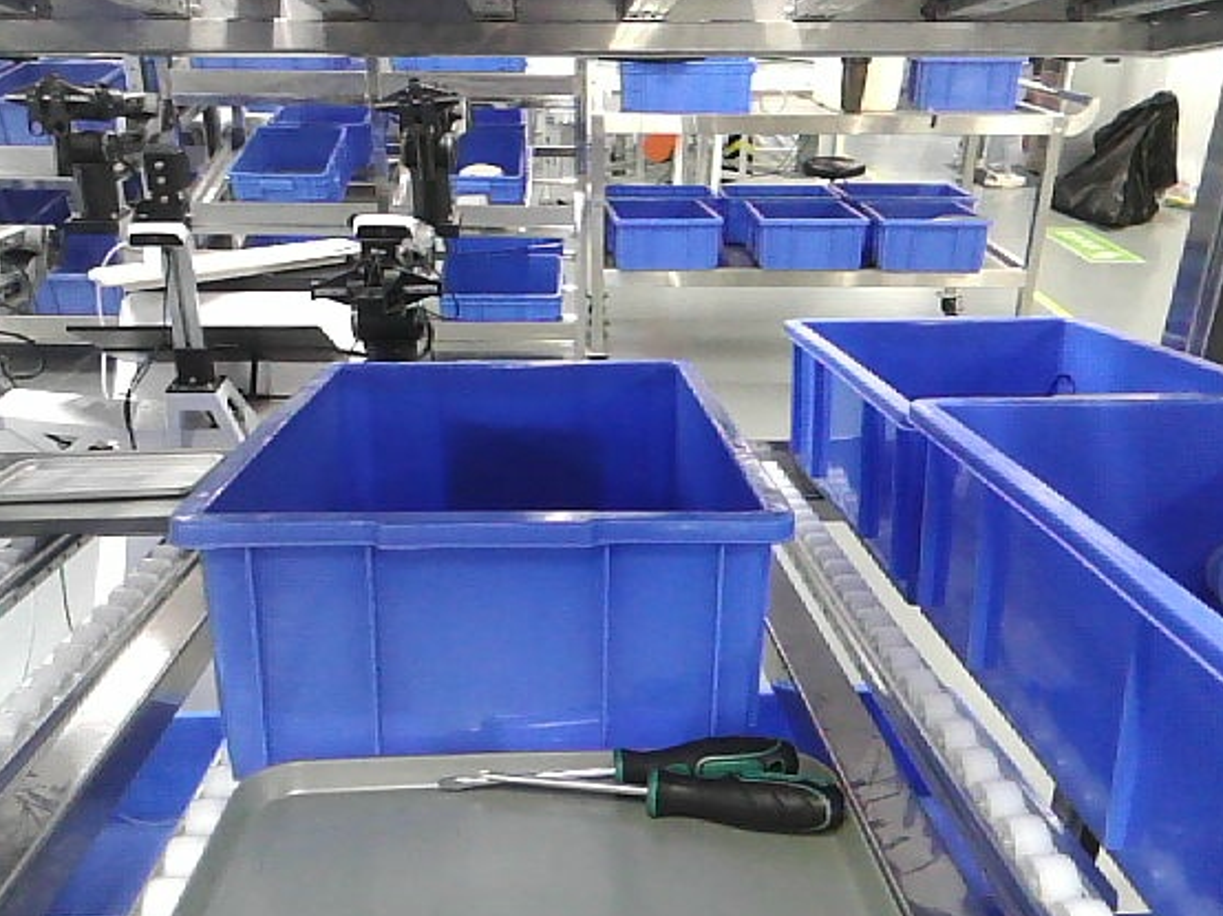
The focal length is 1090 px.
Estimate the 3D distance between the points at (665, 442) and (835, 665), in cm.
37.0
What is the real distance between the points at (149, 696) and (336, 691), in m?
0.17
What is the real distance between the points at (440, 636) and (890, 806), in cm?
27.3
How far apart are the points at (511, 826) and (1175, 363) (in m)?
0.84
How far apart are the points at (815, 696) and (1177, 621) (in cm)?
26.8
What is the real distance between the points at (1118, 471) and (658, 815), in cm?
49.3
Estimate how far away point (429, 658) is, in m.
0.65
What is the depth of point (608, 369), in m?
1.06
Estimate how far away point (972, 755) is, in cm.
70.2
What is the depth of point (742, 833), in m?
0.60
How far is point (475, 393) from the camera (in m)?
1.05
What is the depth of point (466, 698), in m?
0.65
